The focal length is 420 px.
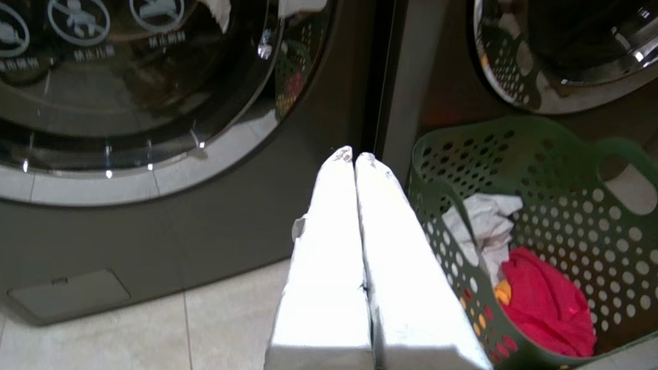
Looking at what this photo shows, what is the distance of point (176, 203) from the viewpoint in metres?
0.610

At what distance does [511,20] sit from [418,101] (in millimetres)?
157

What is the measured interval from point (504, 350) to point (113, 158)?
53.6 centimetres

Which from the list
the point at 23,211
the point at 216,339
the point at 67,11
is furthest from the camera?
the point at 216,339

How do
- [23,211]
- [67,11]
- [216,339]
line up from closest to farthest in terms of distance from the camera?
1. [67,11]
2. [23,211]
3. [216,339]

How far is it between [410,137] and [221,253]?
38.6 centimetres

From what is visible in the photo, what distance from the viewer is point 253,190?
653 mm

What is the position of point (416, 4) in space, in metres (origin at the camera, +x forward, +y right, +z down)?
(0.525, 0.106, -0.223)

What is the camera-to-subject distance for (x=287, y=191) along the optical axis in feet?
2.257

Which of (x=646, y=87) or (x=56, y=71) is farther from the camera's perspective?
(x=646, y=87)

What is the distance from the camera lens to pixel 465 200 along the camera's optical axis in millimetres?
814

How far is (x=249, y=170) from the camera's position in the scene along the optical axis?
2.029 feet

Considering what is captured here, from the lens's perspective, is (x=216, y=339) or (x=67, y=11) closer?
(x=67, y=11)

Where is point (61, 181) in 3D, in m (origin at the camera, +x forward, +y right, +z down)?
(0.500, -0.333, -0.005)

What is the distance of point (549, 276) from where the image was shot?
2.334 feet

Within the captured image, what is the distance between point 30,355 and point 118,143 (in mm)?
491

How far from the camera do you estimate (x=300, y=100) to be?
56.2cm

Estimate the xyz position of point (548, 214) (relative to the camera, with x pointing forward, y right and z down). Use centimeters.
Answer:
(73.4, 37.4, 5.2)

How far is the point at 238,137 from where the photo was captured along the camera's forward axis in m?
0.557

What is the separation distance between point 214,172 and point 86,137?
0.540 feet

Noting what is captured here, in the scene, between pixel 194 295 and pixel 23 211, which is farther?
pixel 194 295

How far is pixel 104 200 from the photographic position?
1.795 feet

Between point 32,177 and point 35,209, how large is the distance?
0.233ft
